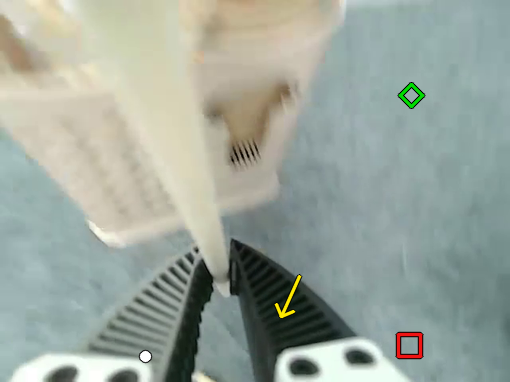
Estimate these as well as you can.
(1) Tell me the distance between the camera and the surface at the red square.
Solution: Somewhere near 0.229 metres.
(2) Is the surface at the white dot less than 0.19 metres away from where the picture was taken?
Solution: yep
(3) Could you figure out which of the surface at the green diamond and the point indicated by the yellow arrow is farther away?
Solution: I'd go with the surface at the green diamond.
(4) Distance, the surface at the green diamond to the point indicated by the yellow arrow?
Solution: ~0.254 metres
